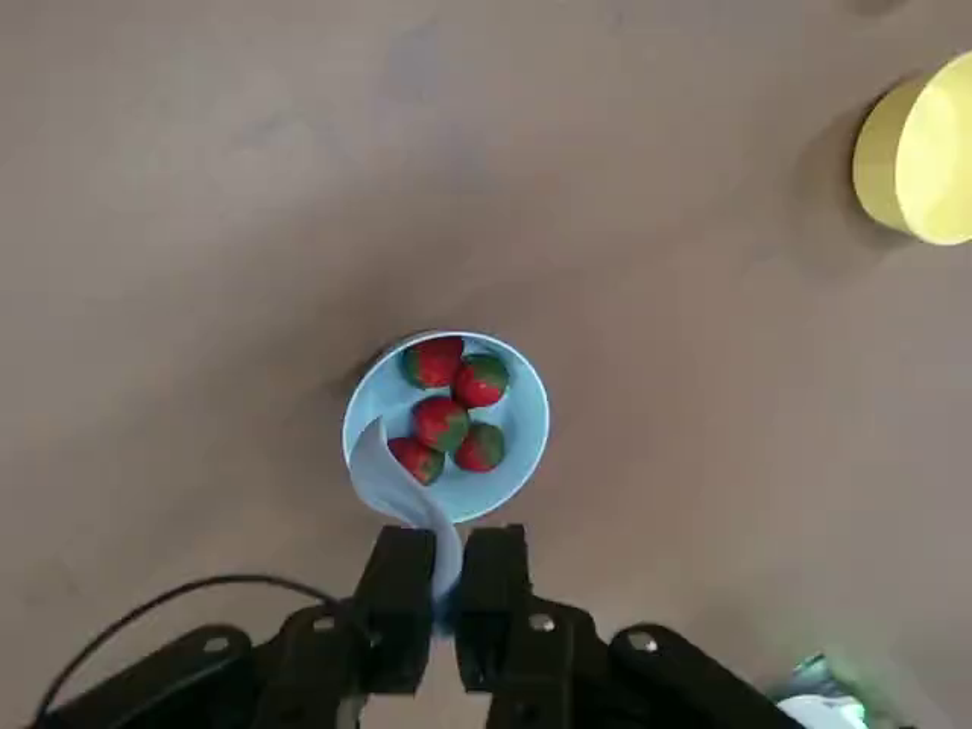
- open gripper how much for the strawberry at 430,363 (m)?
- Approximately 0.032 metres.
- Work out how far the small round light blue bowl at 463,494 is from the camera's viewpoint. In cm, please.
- Roughly 36.5 centimetres.
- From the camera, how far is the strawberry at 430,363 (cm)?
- Around 33.1 centimetres.
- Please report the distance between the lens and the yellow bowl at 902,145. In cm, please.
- About 36.0 centimetres from the camera.
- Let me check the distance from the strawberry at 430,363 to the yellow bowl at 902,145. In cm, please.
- Looks like 32.1 centimetres.
